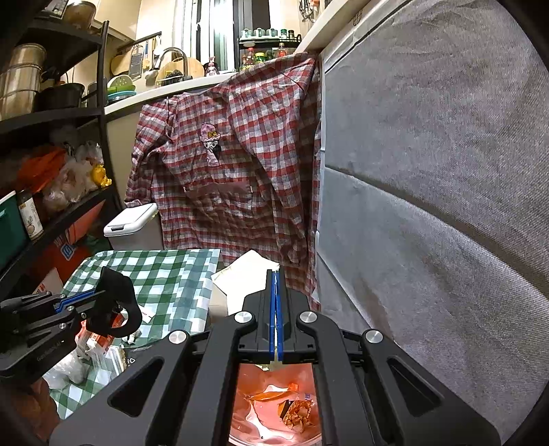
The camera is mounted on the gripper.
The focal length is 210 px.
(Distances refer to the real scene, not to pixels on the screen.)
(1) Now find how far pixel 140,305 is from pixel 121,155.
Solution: approx. 0.715 m
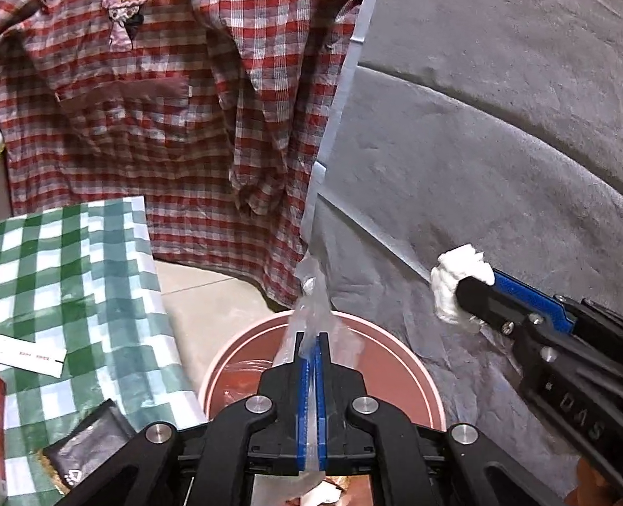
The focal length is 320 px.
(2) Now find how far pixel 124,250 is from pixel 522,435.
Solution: approx. 0.473 m
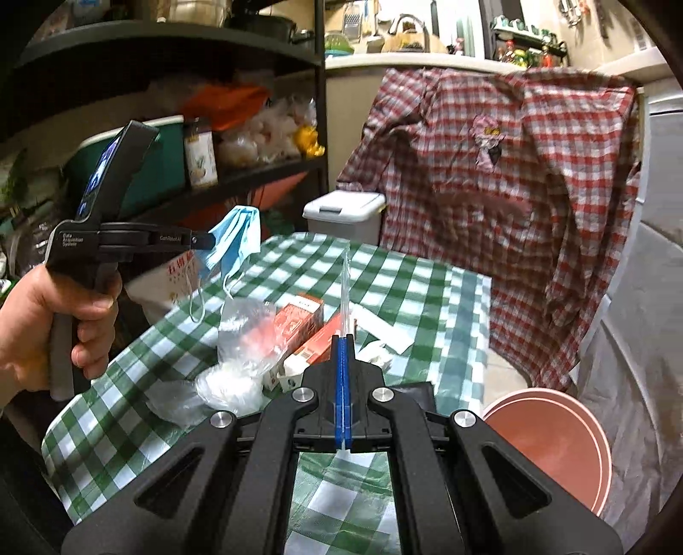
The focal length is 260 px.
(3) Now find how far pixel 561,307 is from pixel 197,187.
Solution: approx. 0.821 m
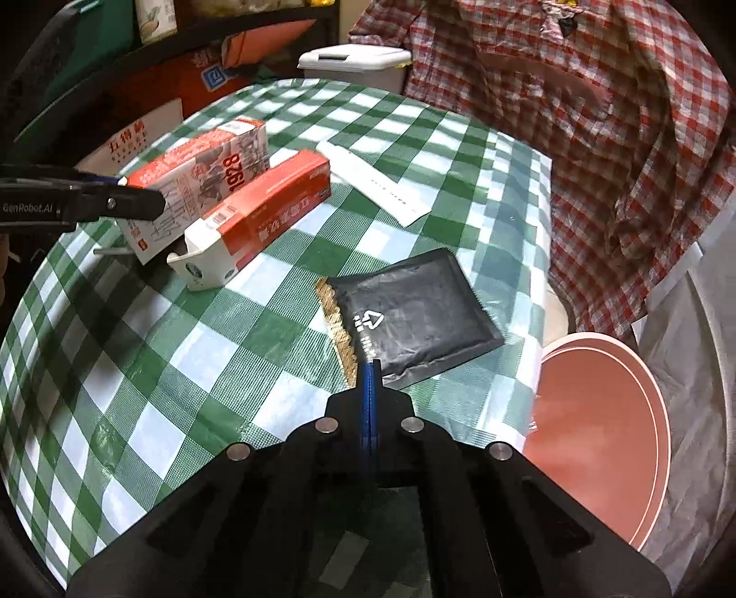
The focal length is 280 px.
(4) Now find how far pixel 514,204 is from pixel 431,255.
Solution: approx. 0.109 m
